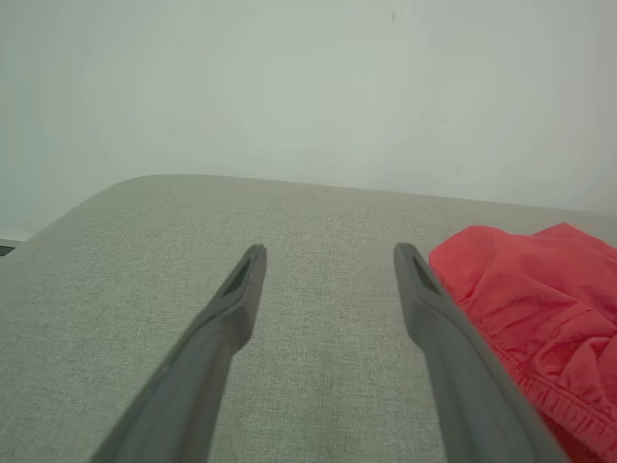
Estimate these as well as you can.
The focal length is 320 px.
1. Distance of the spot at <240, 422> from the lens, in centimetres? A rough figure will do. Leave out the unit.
18
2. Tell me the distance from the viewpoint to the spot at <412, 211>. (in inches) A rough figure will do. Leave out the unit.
16
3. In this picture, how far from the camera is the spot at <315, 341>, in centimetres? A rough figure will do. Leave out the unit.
23
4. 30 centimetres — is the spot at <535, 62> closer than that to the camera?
Nope.
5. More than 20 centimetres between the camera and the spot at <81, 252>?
Yep.
